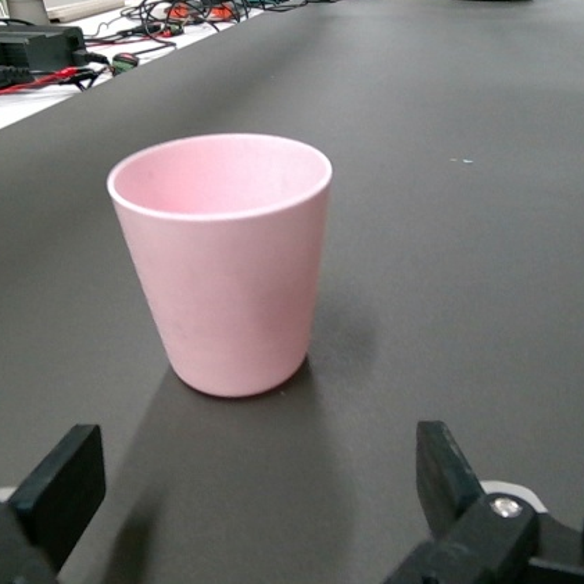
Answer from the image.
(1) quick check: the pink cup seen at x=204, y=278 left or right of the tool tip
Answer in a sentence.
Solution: Pretty sure it's left.
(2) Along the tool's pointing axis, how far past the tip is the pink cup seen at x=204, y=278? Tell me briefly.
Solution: Approx. 0.6 cm.
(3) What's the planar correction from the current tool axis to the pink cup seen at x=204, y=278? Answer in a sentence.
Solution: You'd move 1.8 cm to the left and 5.5 cm up.
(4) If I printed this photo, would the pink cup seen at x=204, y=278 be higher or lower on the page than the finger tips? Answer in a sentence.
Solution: In the photo, the pink cup seen at x=204, y=278 appears higher than the finger tips.
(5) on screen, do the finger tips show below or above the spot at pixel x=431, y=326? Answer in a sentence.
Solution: In the photo, the finger tips are below the spot at pixel x=431, y=326.
